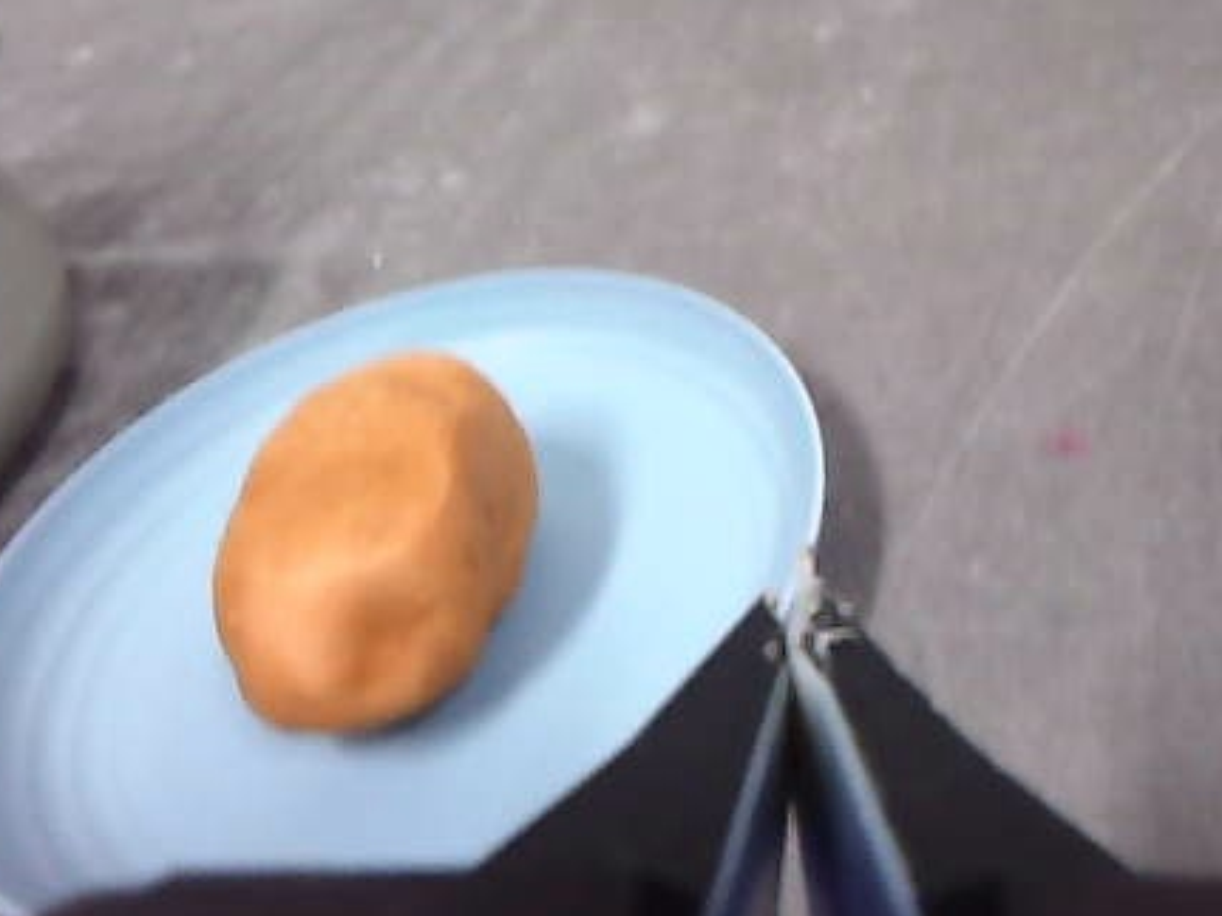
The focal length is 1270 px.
Which side of the image centre has room free of the potato, left or right?
right
Would turning the camera left reduce the error in centring the potato?
yes
